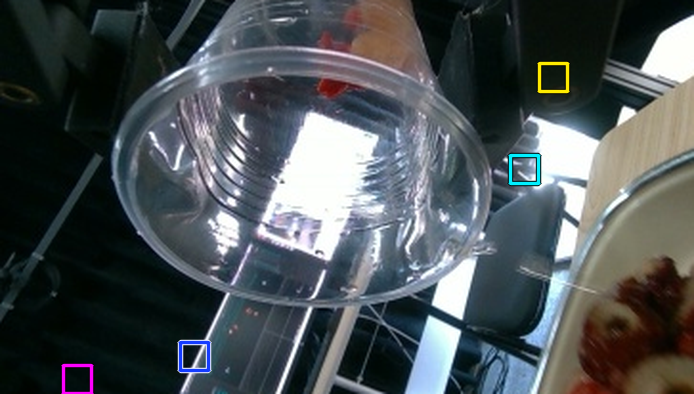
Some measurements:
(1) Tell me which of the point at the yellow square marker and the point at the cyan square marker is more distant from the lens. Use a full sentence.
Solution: Between the point at the yellow square marker and the point at the cyan square marker, the one lying at greater depth is the point at the cyan square marker.
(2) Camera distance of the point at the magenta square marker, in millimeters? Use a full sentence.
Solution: The point at the magenta square marker is at a depth of 1725 mm.
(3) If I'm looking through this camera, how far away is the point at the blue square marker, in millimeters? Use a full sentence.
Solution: The point at the blue square marker has a depth from the camera of 1764 mm.
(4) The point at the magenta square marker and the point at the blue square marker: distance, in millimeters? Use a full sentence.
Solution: Measured point to point, the point at the magenta square marker and the point at the blue square marker are 464 mm apart.
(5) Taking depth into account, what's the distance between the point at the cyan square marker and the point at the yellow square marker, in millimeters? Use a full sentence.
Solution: distance from the point at the cyan square marker to the point at the yellow square marker is roughly 1069 mm
